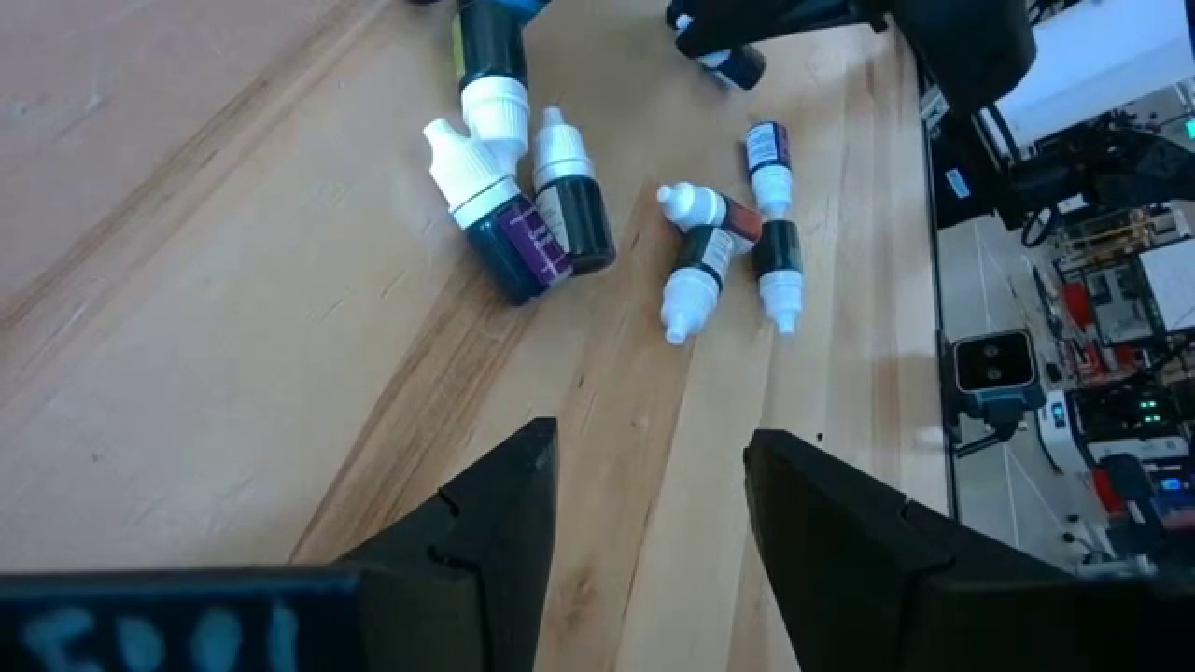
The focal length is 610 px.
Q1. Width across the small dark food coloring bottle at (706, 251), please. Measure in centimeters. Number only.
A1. 1.3

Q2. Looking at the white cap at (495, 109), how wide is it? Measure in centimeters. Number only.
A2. 1.2

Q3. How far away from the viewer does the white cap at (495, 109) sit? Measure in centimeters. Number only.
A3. 12.5

